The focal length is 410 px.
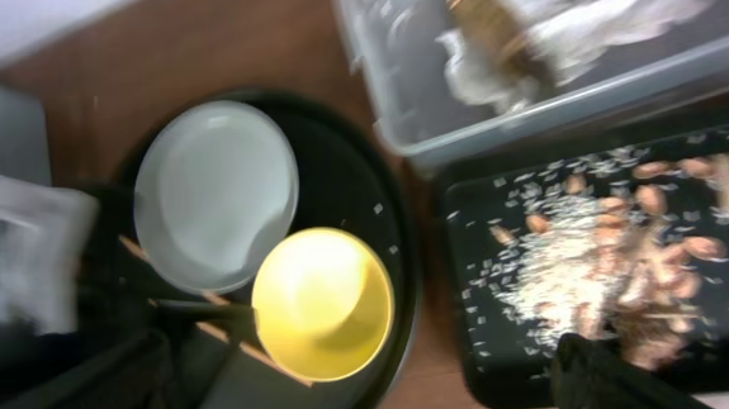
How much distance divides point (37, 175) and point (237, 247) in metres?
0.285

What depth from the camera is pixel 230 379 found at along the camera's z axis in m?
0.395

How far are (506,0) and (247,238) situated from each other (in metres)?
0.319

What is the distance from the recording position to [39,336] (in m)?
0.194

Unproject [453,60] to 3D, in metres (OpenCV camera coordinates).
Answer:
(0.079, -0.128, 0.364)

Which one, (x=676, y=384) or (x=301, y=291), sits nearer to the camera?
(x=676, y=384)

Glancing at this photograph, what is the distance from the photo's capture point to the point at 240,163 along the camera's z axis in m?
0.419

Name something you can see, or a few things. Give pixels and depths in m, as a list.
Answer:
- plate (217,190): 0.423 m
- white napkin (591,27): 0.332 m

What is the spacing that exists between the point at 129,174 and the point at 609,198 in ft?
1.528

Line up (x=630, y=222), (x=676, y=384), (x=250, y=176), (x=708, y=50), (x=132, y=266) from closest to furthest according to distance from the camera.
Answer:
(x=708, y=50) → (x=676, y=384) → (x=630, y=222) → (x=250, y=176) → (x=132, y=266)

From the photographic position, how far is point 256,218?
0.405 meters

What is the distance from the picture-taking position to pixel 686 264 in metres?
0.304

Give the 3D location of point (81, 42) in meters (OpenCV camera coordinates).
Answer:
(-0.362, -0.208, 0.515)

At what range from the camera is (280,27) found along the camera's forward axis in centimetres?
43.7

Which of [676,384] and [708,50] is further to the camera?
[676,384]

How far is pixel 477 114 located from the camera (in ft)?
1.179

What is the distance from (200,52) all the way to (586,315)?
0.462 meters

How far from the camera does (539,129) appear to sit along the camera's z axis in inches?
12.08
